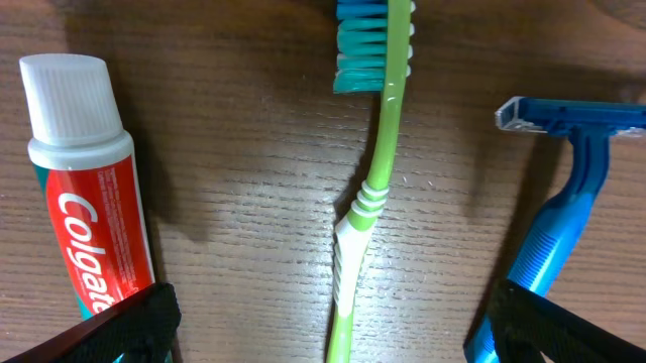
* **forward distance from the gripper tips along the gripper's axis to the green toothbrush @ (375, 28):** 13mm
* **the green toothbrush @ (375, 28) L-R distance from jaws:** Right by 13mm
* **lateral correction for the blue razor @ (588, 121):** Right
* **the blue razor @ (588, 121) depth (from camera):** 84mm
